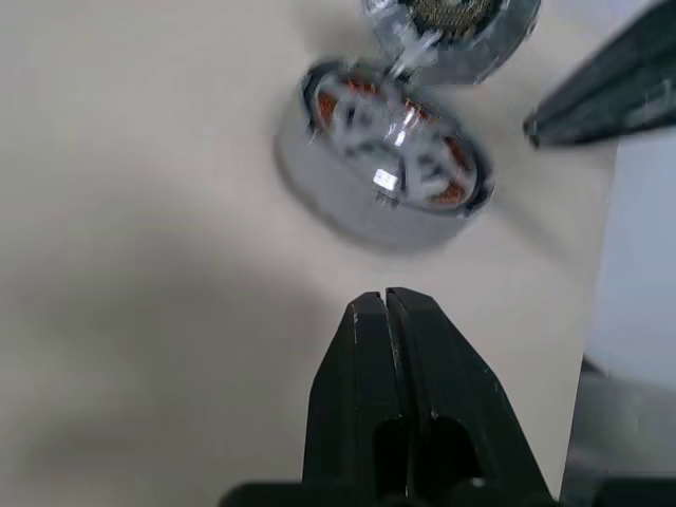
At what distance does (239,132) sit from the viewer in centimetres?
16.9

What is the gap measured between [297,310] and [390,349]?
0.229 feet

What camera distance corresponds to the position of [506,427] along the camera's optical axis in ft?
0.20

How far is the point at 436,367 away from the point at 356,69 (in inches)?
5.81

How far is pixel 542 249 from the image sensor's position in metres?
0.21

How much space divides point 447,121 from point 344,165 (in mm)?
64

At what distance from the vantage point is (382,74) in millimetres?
181

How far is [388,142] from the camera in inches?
6.57

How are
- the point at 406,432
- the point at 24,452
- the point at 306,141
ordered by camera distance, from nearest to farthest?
the point at 406,432, the point at 24,452, the point at 306,141

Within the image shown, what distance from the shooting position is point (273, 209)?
0.513 ft

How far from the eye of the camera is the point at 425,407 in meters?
0.06

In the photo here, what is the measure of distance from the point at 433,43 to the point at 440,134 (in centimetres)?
3.7

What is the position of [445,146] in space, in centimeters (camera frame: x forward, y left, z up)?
(17.9, -4.6, 4.8)

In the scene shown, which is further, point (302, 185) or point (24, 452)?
point (302, 185)

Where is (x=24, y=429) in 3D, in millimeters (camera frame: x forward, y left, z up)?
(97, 75, -41)

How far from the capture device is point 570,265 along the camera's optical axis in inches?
8.39

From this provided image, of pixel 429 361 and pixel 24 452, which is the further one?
pixel 24 452

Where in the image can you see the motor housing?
[387, 160]
